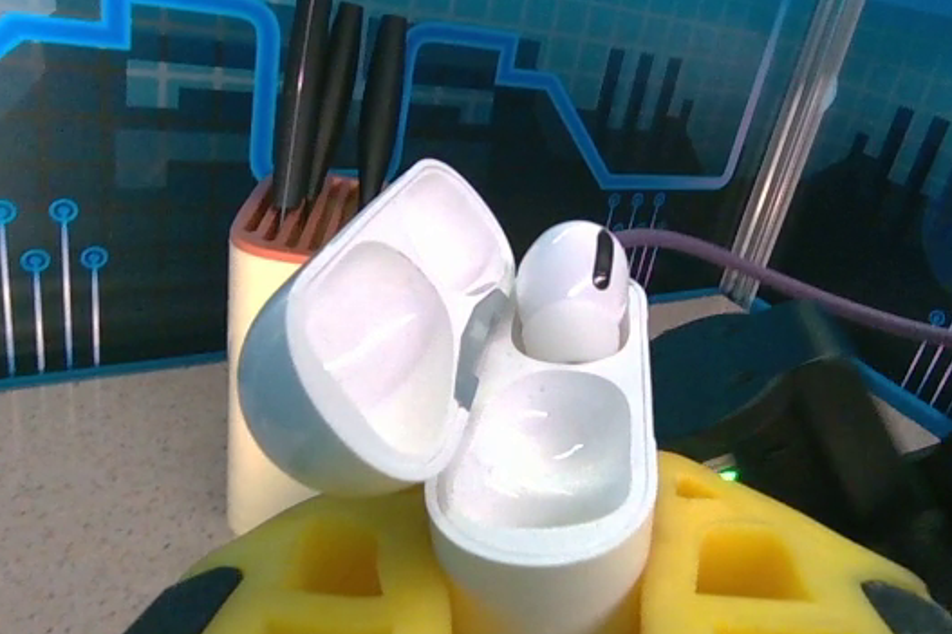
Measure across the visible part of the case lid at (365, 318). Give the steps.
Actual size: about 2.1 cm
Edges: (311, 261), (464, 422)
Size in pixels = sqrt((464 - 311)^2 + (422 - 261)^2) = 222 px
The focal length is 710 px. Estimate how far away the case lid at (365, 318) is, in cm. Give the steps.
Depth = focal length * actual size / size in pixels = 710 * 2.1 / 222 = 6.7 cm
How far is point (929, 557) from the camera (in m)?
0.17
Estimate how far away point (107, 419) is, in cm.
50.1
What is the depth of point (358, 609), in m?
0.06
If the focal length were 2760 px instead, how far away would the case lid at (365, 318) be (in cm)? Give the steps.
Depth = focal length * actual size / size in pixels = 2760 * 2.1 / 222 = 26.1 cm
